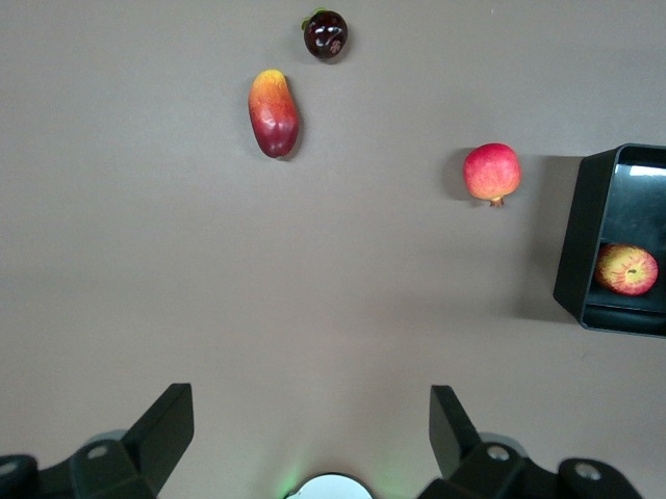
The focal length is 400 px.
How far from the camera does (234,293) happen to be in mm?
673

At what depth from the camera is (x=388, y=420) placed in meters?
0.69

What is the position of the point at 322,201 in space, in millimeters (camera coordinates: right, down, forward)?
(-22, -83, 632)

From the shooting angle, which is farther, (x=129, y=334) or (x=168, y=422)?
(x=129, y=334)

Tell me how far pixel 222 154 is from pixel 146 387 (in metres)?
0.44

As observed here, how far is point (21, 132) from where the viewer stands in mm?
649

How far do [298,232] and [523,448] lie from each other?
531mm

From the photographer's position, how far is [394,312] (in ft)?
2.15

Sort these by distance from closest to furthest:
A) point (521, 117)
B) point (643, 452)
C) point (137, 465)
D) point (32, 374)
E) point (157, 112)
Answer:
point (137, 465), point (521, 117), point (157, 112), point (643, 452), point (32, 374)

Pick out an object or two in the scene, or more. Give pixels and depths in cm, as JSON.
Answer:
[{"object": "apple", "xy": [625, 268], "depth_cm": 55.3}]

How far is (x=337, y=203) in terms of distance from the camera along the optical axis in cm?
63.1

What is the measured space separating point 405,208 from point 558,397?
40.6 centimetres

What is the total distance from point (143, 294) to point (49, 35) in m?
0.43

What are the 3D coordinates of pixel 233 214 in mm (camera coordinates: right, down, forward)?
(-165, -63, 648)

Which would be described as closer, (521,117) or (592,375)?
(521,117)

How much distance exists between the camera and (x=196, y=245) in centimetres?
66.3

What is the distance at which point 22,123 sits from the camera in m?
0.65

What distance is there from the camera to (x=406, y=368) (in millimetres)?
673
